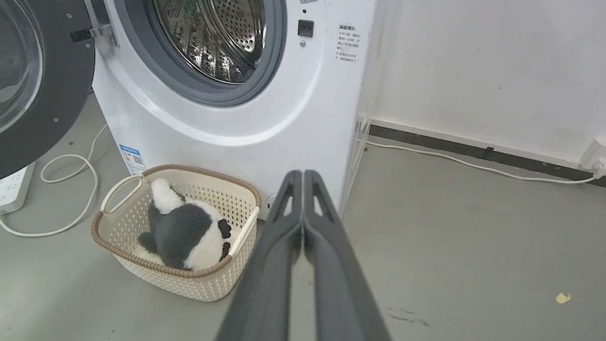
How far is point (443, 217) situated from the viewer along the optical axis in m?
0.774

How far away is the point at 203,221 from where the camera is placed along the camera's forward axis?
57.3cm

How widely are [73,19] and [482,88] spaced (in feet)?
3.300

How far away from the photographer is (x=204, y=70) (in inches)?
25.04

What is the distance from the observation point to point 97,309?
54.8 centimetres

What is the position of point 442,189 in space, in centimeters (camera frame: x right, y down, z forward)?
(41.4, 5.5, 85.6)

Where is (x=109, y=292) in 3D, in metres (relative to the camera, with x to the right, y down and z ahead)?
(-0.399, 0.253, 0.574)

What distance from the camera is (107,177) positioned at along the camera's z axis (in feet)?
2.739

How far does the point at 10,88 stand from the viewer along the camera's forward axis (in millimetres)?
428

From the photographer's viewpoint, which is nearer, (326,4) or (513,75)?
(326,4)

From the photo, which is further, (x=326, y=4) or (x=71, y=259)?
(x=71, y=259)

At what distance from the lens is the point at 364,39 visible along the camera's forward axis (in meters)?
0.369

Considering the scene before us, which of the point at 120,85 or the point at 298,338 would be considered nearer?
the point at 298,338

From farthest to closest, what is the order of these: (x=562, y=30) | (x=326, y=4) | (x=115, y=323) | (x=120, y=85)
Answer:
(x=562, y=30), (x=120, y=85), (x=115, y=323), (x=326, y=4)

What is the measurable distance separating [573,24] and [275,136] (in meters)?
0.793

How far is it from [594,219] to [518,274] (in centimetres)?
35.7

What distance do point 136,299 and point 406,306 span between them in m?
0.550

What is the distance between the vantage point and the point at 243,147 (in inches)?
22.25

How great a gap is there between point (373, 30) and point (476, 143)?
0.750 metres

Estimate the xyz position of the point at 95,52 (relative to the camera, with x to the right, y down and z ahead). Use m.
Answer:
(-0.430, -0.244, 0.562)

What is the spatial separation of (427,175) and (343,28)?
2.163 feet

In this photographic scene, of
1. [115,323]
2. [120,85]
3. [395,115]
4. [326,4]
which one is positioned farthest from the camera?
[395,115]

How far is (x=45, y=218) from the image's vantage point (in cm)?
71.1
